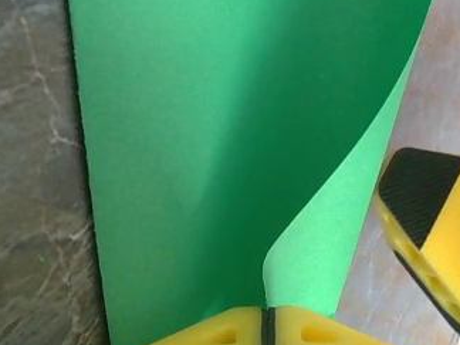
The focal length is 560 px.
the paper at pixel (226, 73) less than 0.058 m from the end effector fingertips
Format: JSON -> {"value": true}
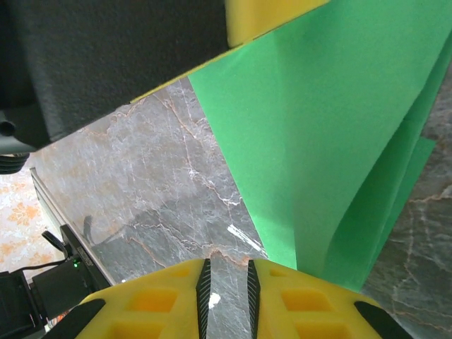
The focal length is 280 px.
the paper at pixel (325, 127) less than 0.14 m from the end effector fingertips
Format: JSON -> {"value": true}
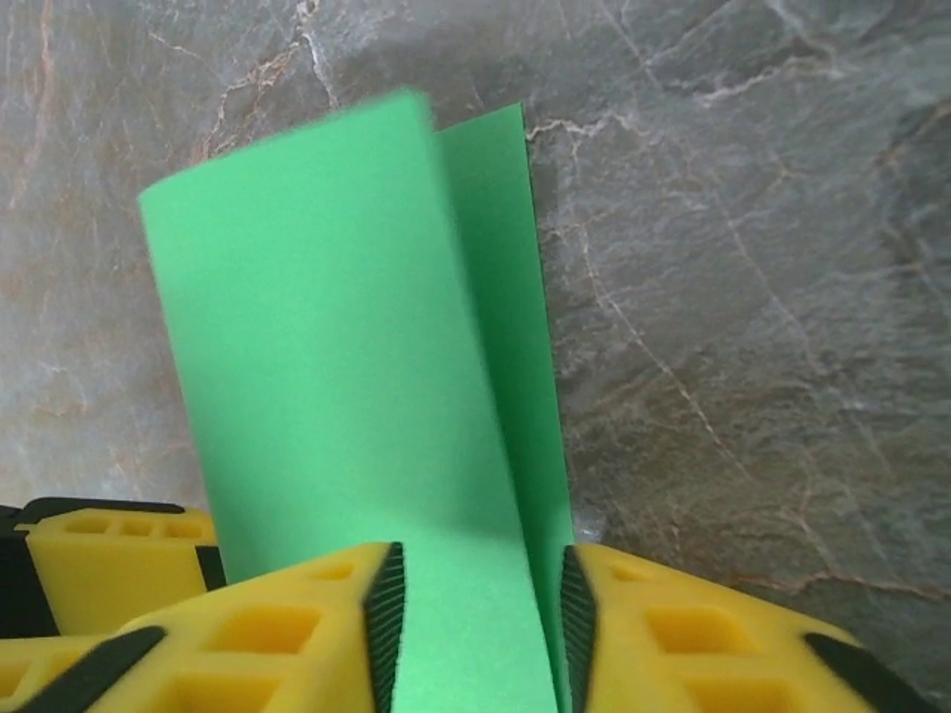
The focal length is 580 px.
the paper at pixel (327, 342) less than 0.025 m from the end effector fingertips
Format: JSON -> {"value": false}
